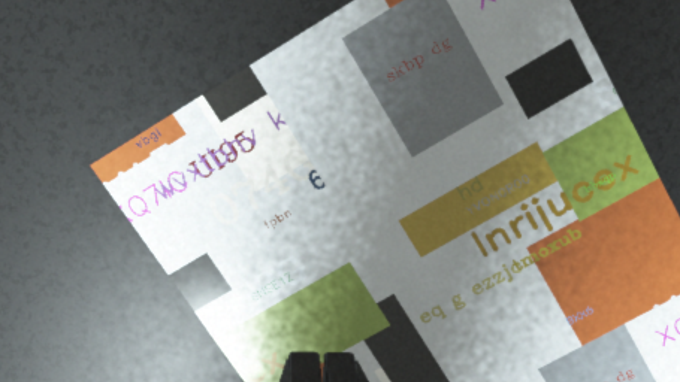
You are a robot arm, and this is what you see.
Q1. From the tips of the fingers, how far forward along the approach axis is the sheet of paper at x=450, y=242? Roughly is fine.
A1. about 11 cm

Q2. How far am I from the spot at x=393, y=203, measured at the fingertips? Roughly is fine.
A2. about 12 cm

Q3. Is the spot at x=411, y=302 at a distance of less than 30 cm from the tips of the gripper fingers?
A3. yes

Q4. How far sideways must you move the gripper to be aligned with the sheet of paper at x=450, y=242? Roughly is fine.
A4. right: 6 cm

